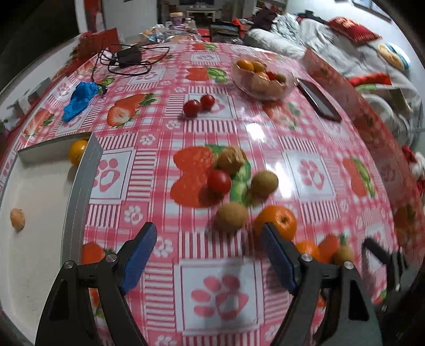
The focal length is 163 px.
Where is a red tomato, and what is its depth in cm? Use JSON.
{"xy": [219, 181], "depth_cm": 14.4}
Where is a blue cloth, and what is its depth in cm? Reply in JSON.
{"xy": [80, 98], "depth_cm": 22.0}
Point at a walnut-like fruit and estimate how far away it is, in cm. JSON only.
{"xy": [231, 159], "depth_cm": 15.0}
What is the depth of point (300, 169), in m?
0.180
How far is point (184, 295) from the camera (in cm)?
11.0
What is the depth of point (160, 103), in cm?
22.2
